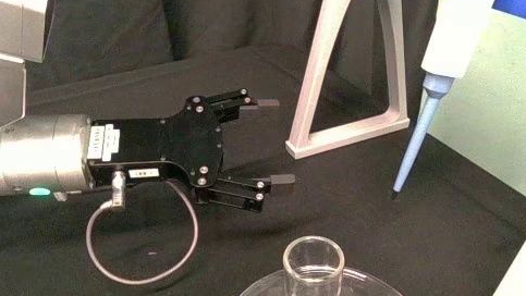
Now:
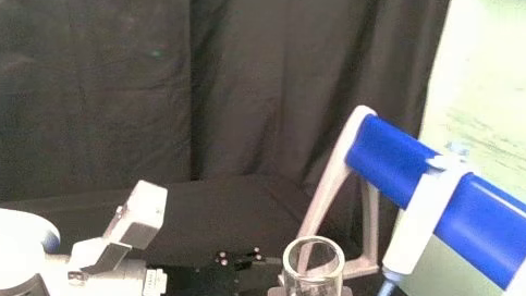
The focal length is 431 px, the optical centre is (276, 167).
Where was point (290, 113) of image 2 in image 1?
out of view
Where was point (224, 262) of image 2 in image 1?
[200, 109]
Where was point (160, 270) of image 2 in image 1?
[110, 126]
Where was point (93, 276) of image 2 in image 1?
[5, 137]
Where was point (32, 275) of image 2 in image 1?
out of view
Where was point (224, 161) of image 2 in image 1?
[211, 33]
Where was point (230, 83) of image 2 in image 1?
out of view
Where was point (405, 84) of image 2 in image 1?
out of view
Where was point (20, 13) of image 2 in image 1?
out of view
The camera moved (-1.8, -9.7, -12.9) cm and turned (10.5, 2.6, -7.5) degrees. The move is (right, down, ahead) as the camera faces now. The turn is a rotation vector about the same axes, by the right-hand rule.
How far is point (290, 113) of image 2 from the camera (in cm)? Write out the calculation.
In image 1: out of view, so can't triangulate
Estimated depth ≈ 88.7 cm
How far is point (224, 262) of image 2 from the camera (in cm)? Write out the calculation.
In image 1: (200, 109)
Lens distortion: small
Without the rotation = (200, 109) rotated by (-10.5, -2.6, 7.5) degrees = (184, 177)
Parallax in y = 177 - 262 = -85 px
Pixels from centre = 177 - 167 = 10 px
Depth = (focal length * move down - pixels from centre * move ahead) / parallax = (431 * (-9.7) - 10 * (-12.9)) / (-85) = (-4180.7 - (-129)) / (-85) = -4051.7 / (-85) = 47.7 cm
